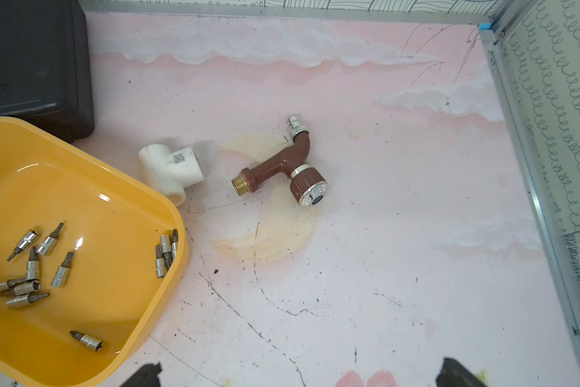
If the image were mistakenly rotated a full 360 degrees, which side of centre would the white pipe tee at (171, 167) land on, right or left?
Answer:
Left.
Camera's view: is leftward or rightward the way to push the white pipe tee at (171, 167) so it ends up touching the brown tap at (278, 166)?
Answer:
Rightward.
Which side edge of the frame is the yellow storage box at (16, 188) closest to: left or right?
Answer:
Left.
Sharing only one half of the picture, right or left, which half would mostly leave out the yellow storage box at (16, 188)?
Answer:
Right.
